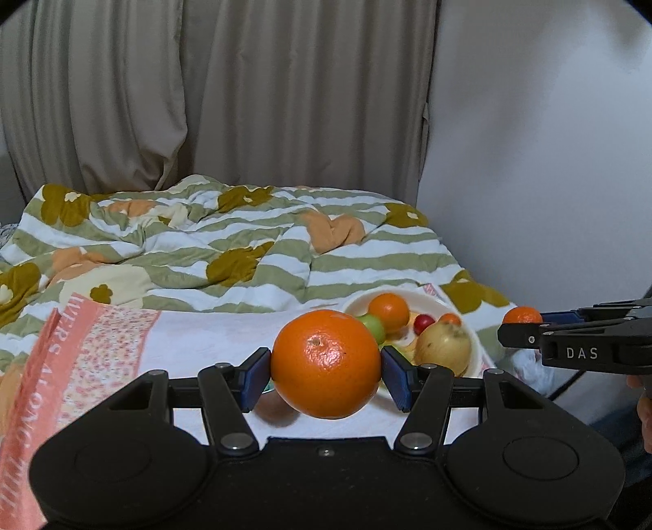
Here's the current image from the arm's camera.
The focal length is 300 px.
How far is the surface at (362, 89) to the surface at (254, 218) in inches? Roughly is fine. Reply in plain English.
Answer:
They're about 31 inches apart.
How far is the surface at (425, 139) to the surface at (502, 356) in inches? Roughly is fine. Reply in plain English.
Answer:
They're about 42 inches apart.
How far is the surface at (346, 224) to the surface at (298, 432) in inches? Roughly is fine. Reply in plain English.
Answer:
They're about 31 inches apart.
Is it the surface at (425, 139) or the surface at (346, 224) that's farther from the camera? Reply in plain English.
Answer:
The more distant is the surface at (425, 139).
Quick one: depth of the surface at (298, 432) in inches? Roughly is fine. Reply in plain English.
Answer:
Looks like 11 inches.
